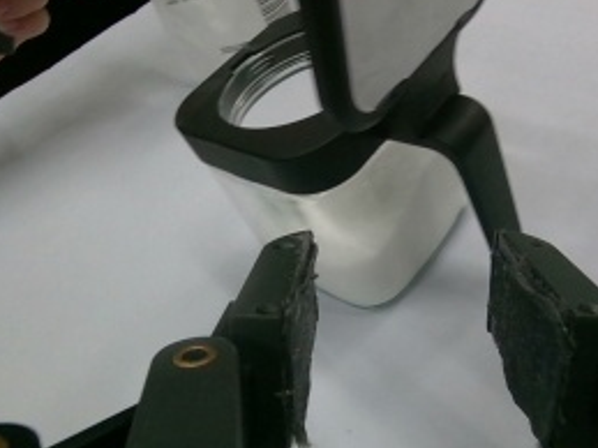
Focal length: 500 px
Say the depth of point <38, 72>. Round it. Maybe 55 cm.
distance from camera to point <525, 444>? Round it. The depth is 14 cm.
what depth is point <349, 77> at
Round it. Looks like 9 cm.
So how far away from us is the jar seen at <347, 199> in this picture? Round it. Depth: 15 cm.
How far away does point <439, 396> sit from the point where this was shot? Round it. Around 16 cm.
